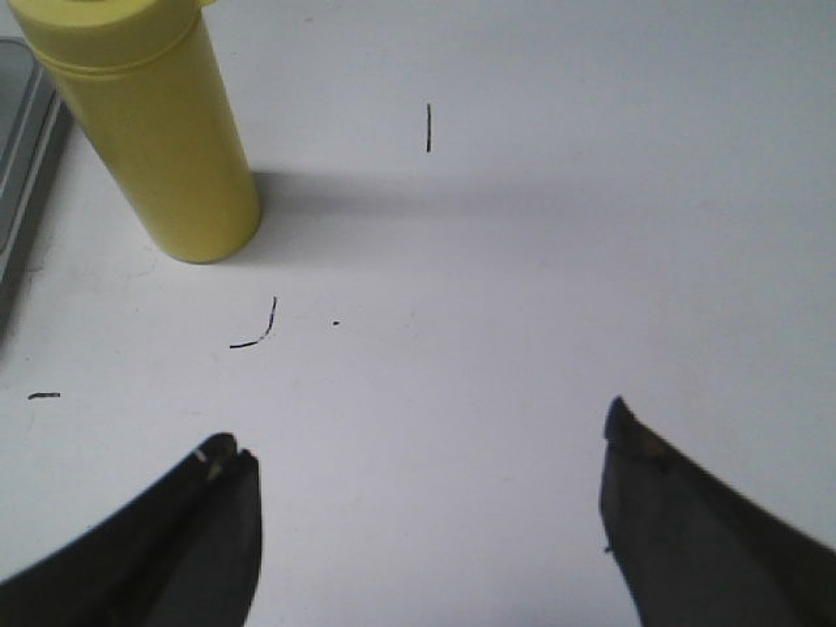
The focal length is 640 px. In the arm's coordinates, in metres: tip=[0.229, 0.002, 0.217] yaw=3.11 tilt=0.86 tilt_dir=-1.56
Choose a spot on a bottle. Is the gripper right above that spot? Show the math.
Bottle: pixel (132, 65)
Where the gripper would land: (446, 580)
Gap right in the picture: about -0.104 m
Gap up in the picture: about 0.161 m
Picture right, in the arm's axes = (cos(yaw), sin(yaw)) = (cos(3.11), sin(3.11)) = (-1.000, 0.032)
Picture up, in the arm's axes = (-sin(yaw), cos(yaw)) = (-0.032, -1.000)
Move = gap right * picture right + gap up * picture up = -0.104 * (-1.000, 0.032) + 0.161 * (-0.032, -1.000) = (0.099, -0.164) m
Goal = tip + move = (0.229, 0.002) + (0.099, -0.164) = (0.328, -0.162) m
Distance to move = sqrt(0.099^2 + (-0.164)^2) = 0.192 m
Lined up (within 0.02 m)? 0.192 >= 0.02, so no
